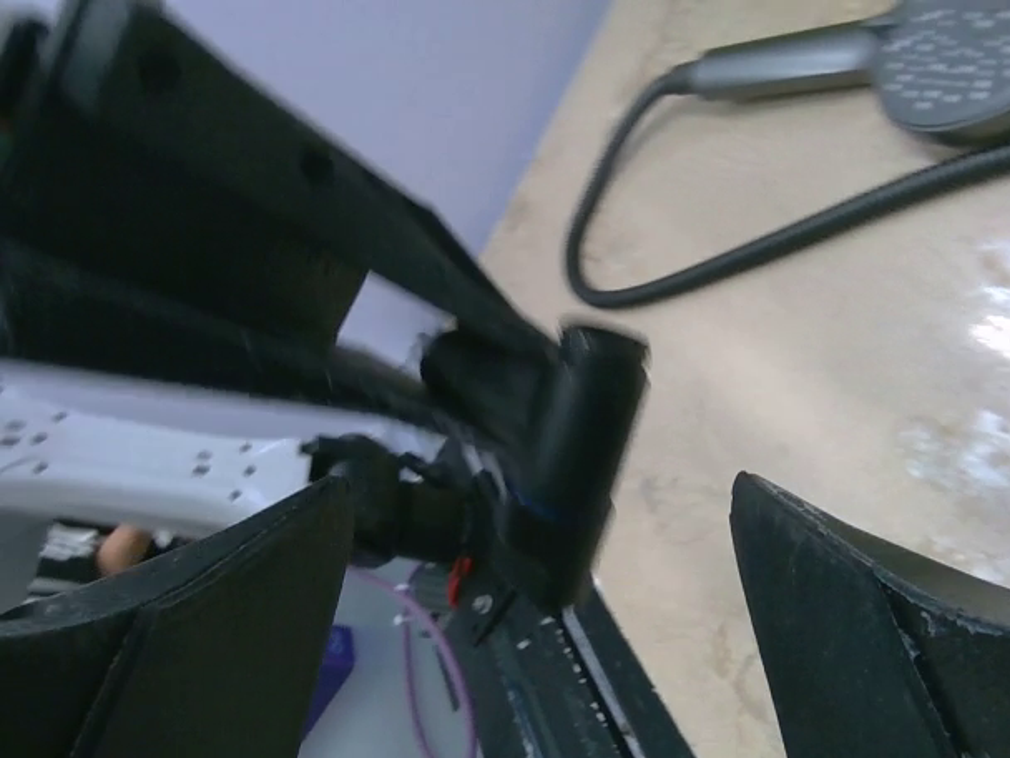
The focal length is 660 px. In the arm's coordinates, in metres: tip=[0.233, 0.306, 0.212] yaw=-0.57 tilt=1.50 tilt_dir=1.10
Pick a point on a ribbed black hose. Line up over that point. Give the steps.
Ribbed black hose: at (1005, 158)
Spot straight below the gripper: (538, 487)
Error right in the picture ≈ 0.086 m
Error up in the picture ≈ 0.168 m
Picture right, in the arm's axes = (cos(yaw), sin(yaw)) = (cos(-0.57), sin(-0.57)) = (0.842, -0.540)
Picture up, in the arm's axes = (-sin(yaw), cos(yaw)) = (0.540, 0.842)
Move = error right * picture right + error up * picture up = 0.086 * (0.842, -0.540) + 0.168 * (0.540, 0.842) = (0.163, 0.095) m
Goal = tip + move = (0.233, 0.306) + (0.163, 0.095) = (0.396, 0.401) m
Distance to move = sqrt(0.163^2 + 0.095^2) = 0.189 m
Already lined up (within 0.02 m)? 0.189 >= 0.02, so no
